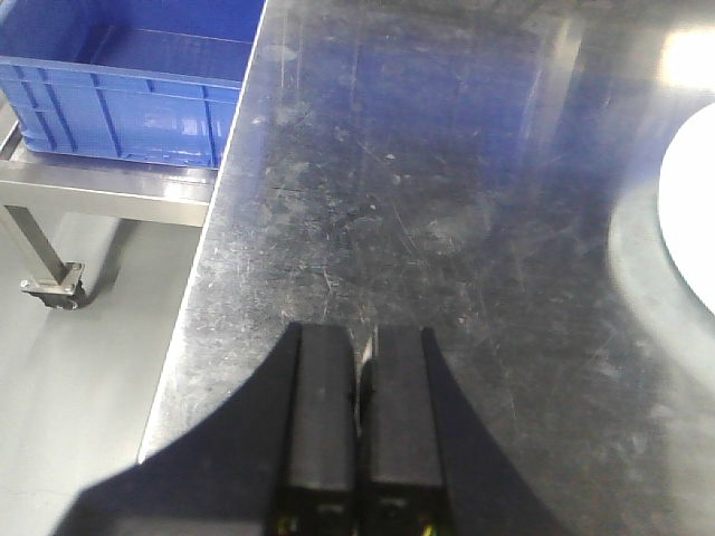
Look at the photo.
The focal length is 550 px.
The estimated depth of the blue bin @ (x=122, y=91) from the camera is 28.4 in.
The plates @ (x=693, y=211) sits 11.3 in from the camera.
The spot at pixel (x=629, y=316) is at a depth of 10.8 in.
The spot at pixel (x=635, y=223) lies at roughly 12.2 in from the camera.
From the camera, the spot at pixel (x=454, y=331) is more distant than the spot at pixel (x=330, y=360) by 6.3 in.
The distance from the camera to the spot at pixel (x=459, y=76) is 14.9 in.
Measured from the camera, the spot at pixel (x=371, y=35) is 15.6 in away.
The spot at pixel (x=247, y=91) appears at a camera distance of 13.8 in.
